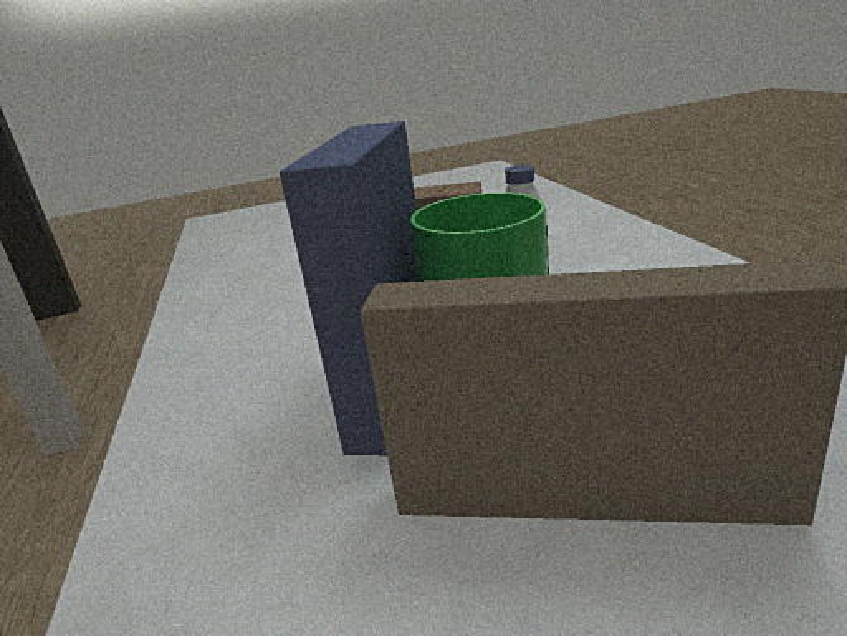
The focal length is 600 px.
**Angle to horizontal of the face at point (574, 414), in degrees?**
90 deg.

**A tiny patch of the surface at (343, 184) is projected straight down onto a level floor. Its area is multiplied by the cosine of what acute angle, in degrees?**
90 deg.

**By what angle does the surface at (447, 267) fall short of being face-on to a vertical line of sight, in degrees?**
90 deg.

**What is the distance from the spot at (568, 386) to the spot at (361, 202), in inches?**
7 in.

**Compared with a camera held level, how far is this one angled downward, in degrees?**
25 deg.

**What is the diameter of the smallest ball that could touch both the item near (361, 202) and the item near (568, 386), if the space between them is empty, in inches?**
1 in.

